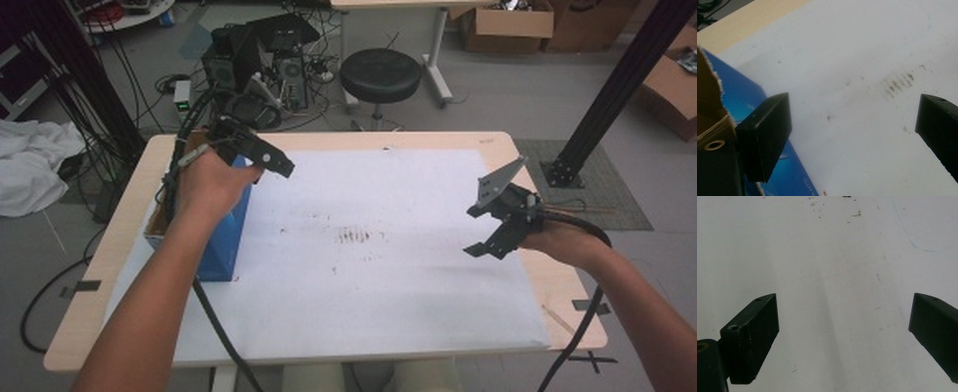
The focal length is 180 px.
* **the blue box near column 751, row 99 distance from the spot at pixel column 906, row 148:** 274 millimetres
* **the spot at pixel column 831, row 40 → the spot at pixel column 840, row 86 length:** 101 millimetres
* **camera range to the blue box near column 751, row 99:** 262 millimetres
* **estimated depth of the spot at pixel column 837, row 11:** 384 millimetres
